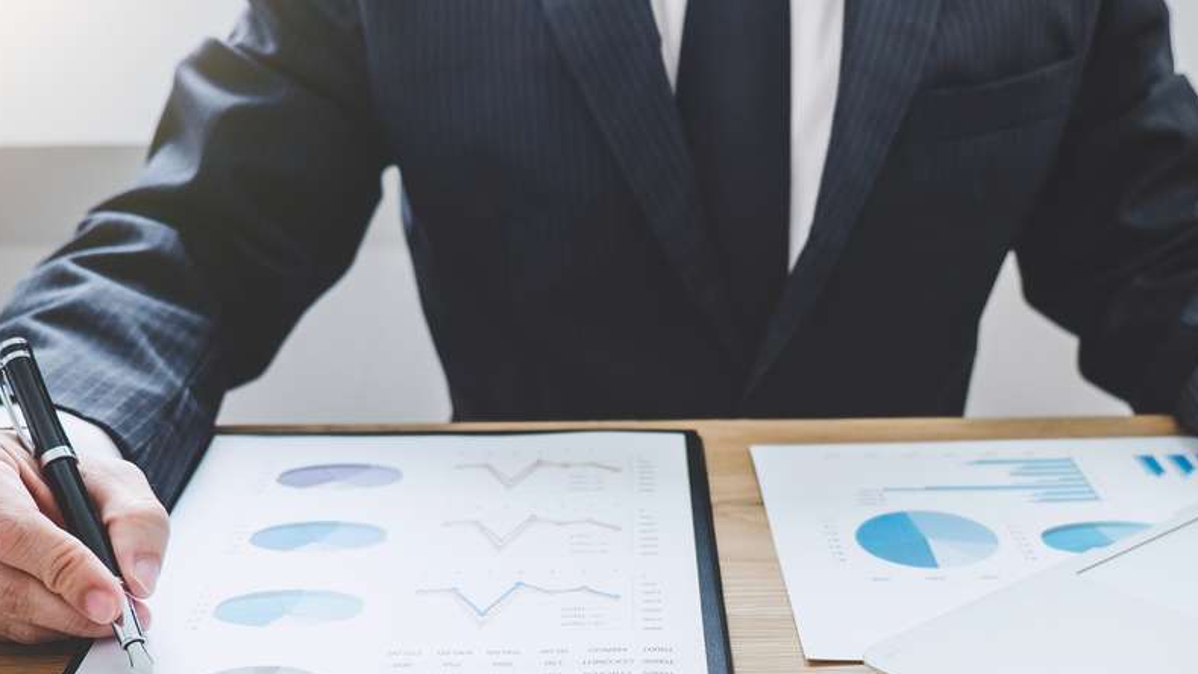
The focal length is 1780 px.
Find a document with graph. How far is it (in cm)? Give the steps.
Pixel: (416, 607)
Edge pixels: (82, 662), (699, 574)
Apparent size = sqrt((699 - 82)**2 + (662 - 574)**2) = 623 px
Real size ~ 21.1 cm
Distance = focal length * real size / apparent size = 1780 * 21.1 / 623 = 60.3 cm
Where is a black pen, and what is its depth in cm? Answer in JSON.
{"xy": [64, 478], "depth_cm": 59.9}
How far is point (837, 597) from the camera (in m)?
0.628
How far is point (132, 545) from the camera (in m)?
0.600
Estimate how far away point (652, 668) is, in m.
0.570
